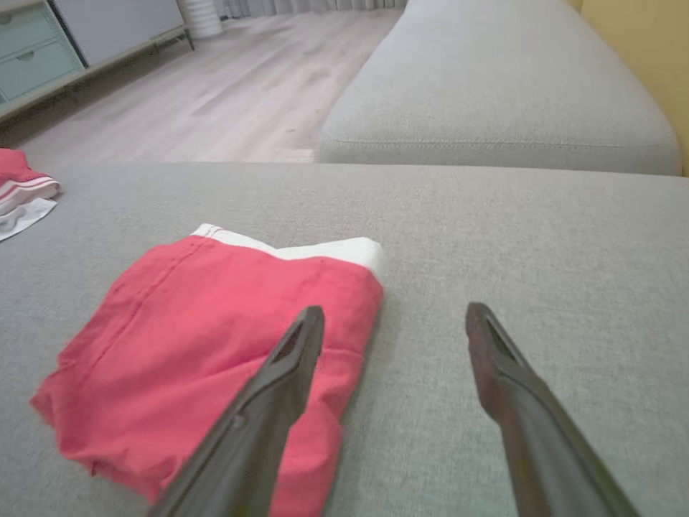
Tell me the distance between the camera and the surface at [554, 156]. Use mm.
467 mm from the camera.
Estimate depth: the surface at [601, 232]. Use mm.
It's 260 mm away.
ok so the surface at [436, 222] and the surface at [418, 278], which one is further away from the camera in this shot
The surface at [436, 222], I'd say.
